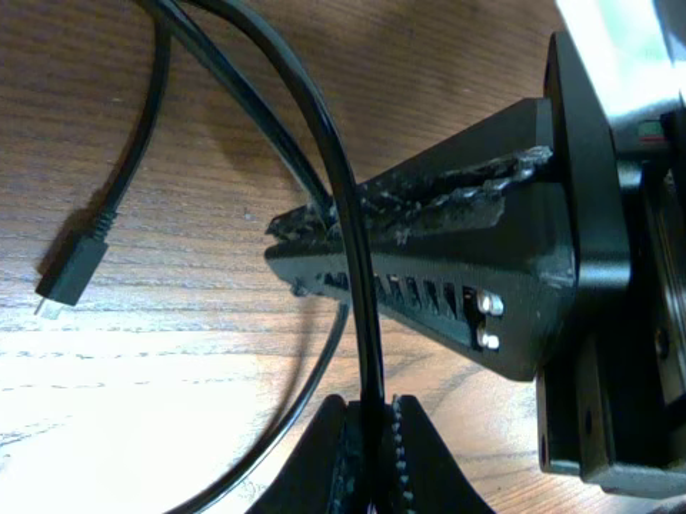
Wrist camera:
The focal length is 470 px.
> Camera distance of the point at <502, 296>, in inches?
3.7 in
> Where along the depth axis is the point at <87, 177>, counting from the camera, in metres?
0.145 m
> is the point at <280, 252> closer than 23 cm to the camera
yes
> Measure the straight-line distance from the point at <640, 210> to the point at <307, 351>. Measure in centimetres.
13.9 cm
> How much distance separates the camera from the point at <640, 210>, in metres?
0.086 m
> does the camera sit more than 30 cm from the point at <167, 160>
no
